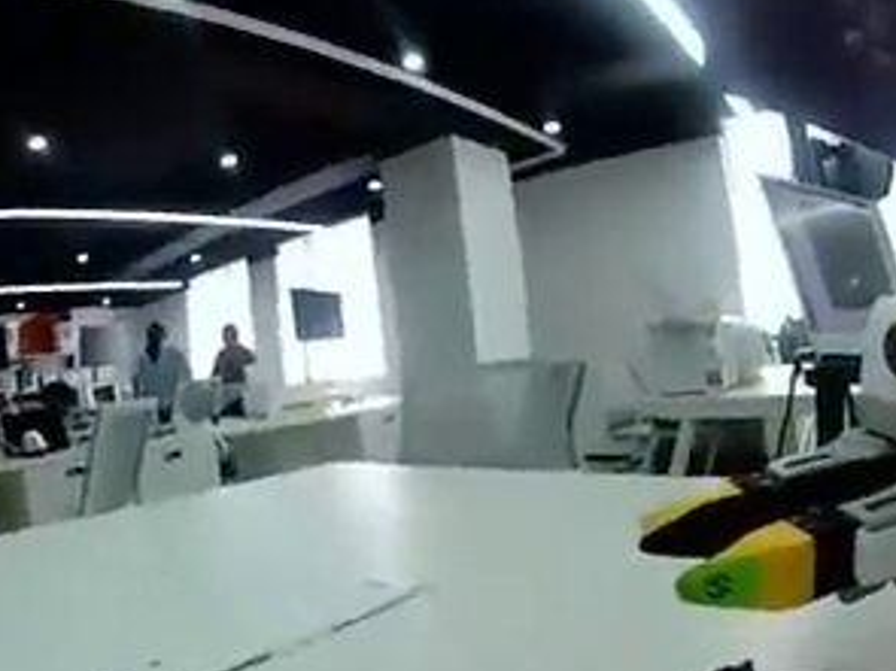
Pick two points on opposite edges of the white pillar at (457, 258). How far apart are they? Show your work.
Actual size: about 91.1 cm
Edge pixels: (387, 270), (519, 249)
Size in the image = sqrt((519 - 387)^2 + (270 - 249)^2) = 134 px
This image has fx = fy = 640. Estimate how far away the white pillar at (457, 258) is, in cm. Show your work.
Distance = focal length * actual size / size in the image = 640 * 91.1 / 134 = 435.1 cm
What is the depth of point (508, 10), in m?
2.819
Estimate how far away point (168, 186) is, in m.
4.795
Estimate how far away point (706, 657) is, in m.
0.307
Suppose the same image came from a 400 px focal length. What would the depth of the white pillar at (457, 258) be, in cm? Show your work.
Distance = focal length * actual size / size in the image = 400 * 91.1 / 134 = 271.9 cm
